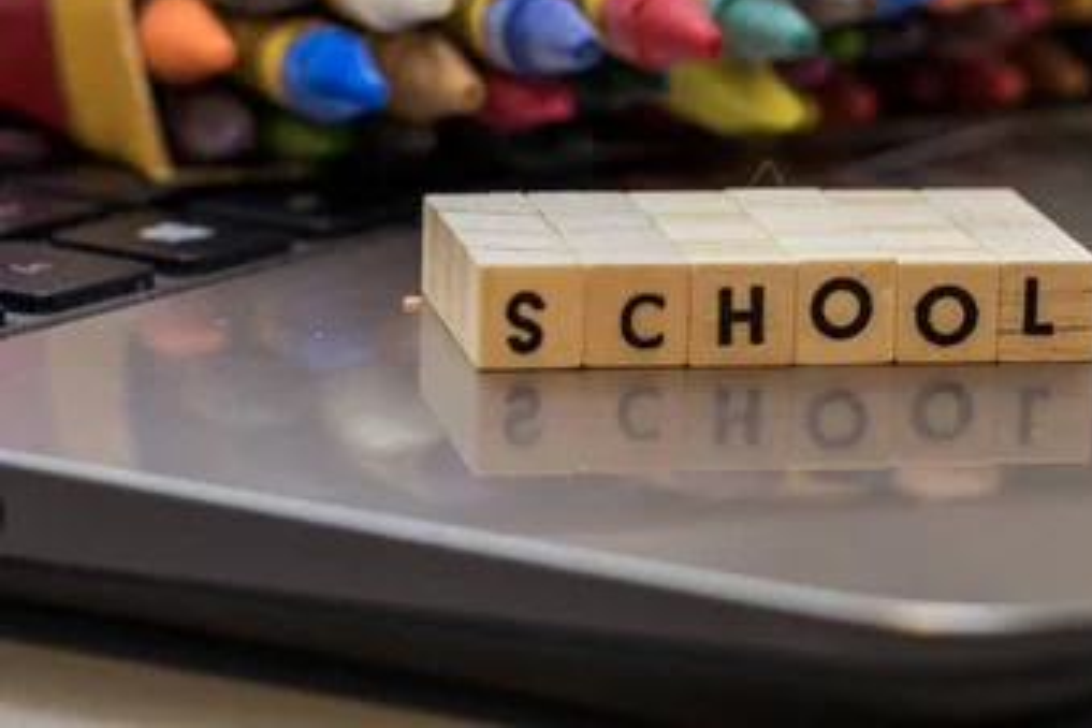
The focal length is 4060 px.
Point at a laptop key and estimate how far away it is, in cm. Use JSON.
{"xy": [175, 239], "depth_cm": 32.0}
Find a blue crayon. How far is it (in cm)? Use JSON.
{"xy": [310, 69], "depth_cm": 33.0}
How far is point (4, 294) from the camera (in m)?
0.30
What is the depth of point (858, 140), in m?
0.38
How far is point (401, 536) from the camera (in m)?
0.26
